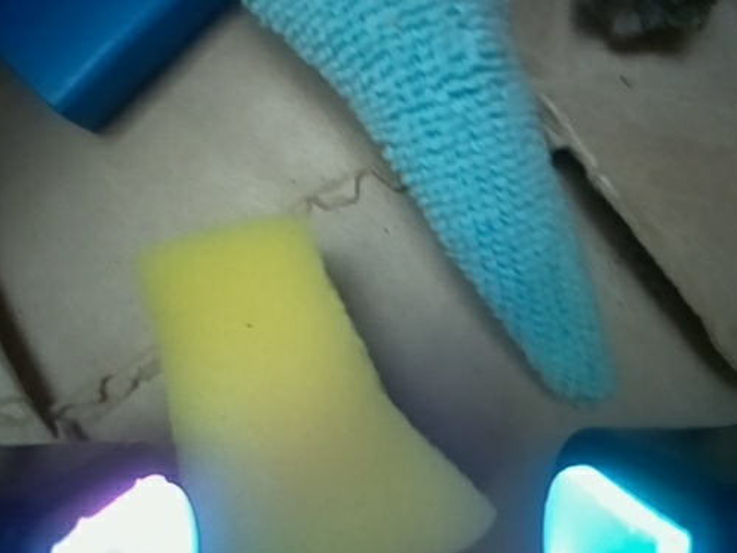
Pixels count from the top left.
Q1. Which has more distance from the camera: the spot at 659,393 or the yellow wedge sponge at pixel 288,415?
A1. the spot at 659,393

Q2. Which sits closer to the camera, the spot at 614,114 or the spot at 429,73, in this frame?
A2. the spot at 429,73

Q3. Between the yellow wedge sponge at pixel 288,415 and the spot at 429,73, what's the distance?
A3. 5.4 centimeters

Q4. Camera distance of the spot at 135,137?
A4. 9.9 centimeters

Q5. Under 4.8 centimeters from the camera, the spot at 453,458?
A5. nope

